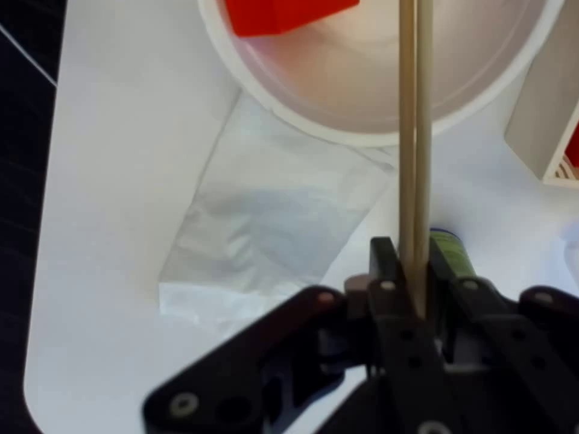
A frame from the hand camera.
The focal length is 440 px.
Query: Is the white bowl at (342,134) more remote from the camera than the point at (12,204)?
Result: No.
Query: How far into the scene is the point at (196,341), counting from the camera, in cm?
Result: About 38.2 cm from the camera.
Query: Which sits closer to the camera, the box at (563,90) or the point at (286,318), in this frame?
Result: The point at (286,318).
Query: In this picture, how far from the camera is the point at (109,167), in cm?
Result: The camera is 29.8 cm from the point at (109,167).
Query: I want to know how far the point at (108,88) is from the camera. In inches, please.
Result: The camera is 10.6 in from the point at (108,88).
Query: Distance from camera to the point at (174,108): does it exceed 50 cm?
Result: No.
